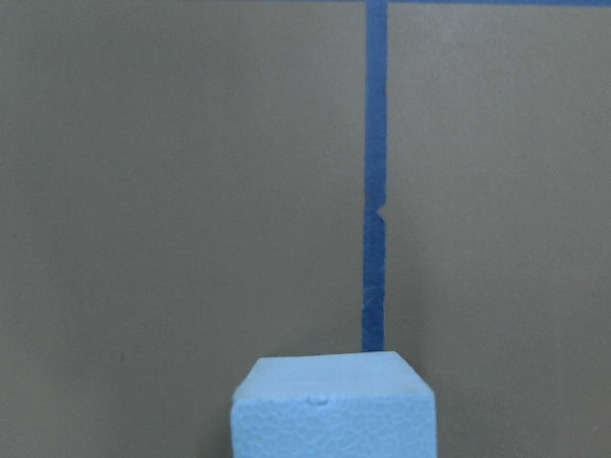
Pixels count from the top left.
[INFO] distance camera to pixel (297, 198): 18.8cm
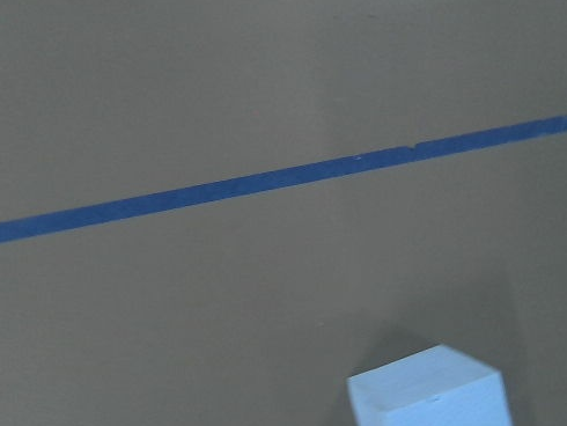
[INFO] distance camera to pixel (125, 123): 27.6cm
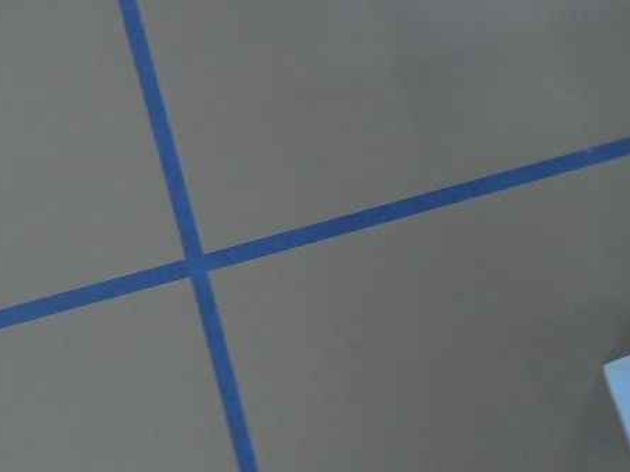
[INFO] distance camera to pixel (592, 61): 39.3cm
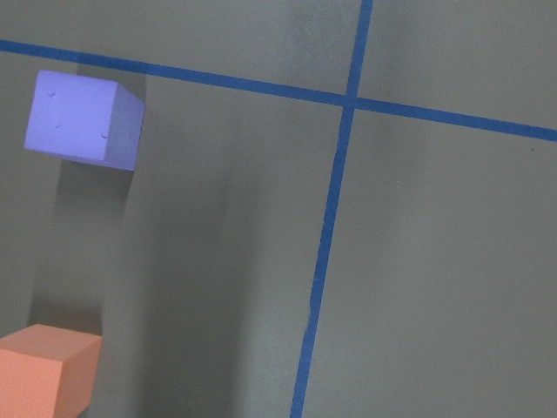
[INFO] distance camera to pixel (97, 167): 35.8cm
